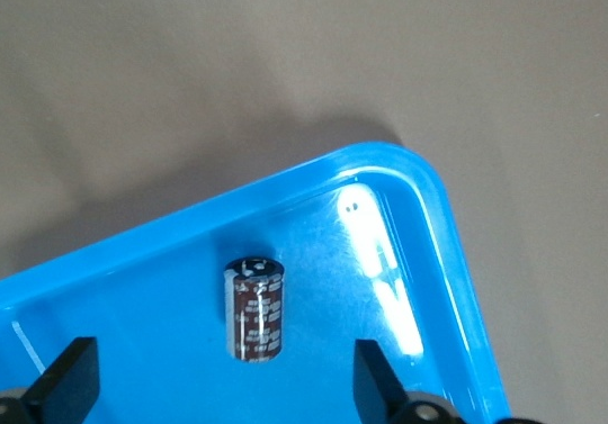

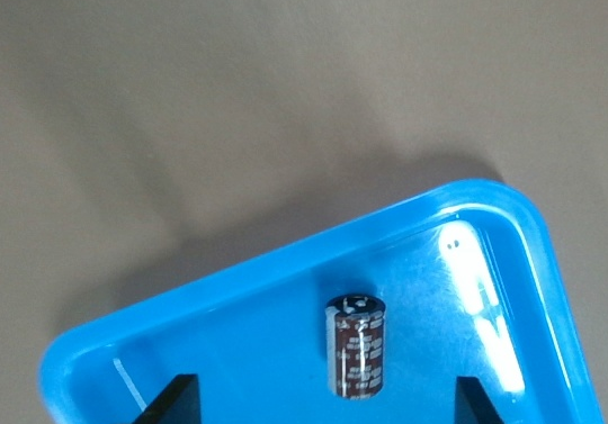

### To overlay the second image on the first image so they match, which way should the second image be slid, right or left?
left

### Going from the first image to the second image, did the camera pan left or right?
left

